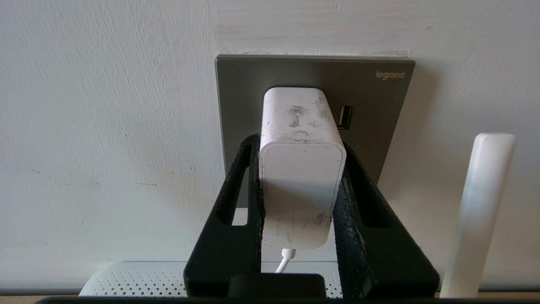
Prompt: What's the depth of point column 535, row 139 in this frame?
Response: About 16.2 cm.

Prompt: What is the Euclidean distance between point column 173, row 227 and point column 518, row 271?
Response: Best guess: 28.9 cm.

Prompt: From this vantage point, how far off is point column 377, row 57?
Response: 12.8 cm.

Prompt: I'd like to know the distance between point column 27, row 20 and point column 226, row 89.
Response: That's roughly 8.8 cm.

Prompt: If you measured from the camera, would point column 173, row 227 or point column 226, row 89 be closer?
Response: Point column 226, row 89, it seems.

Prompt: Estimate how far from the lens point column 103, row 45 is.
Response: Roughly 12.3 cm.

